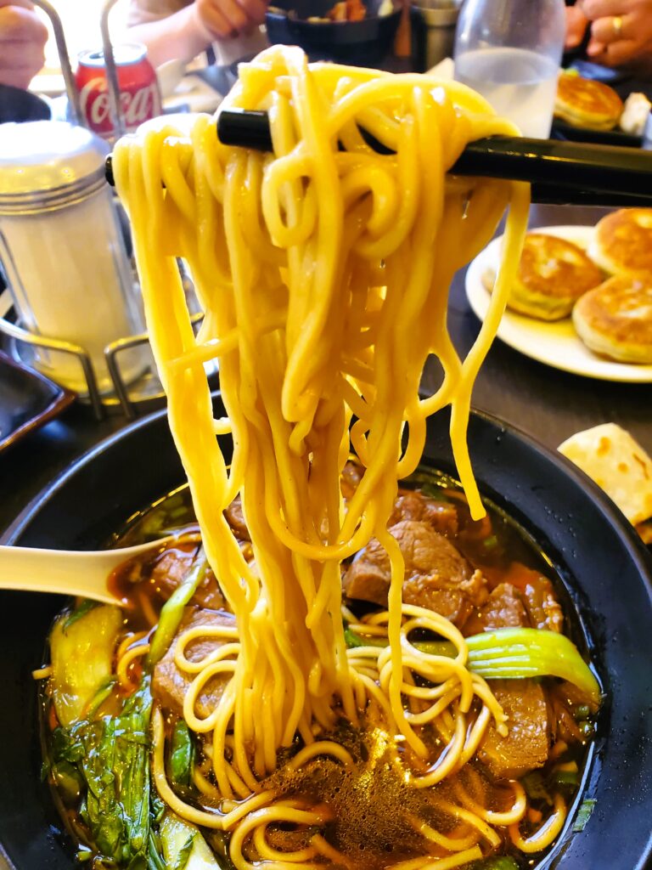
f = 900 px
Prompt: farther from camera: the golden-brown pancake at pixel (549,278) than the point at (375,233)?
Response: yep

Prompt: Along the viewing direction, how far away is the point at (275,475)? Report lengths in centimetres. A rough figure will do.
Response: It's roughly 42 cm from the lens.

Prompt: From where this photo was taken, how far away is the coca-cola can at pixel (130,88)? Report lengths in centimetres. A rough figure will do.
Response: The coca-cola can at pixel (130,88) sits about 69 cm away.

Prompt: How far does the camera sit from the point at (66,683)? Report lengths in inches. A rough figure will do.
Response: The depth is 20 in.

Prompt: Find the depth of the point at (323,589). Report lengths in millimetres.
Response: That's 435 mm.

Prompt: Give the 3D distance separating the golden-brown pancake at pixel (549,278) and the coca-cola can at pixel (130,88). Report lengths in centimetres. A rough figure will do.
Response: It's about 35 cm.

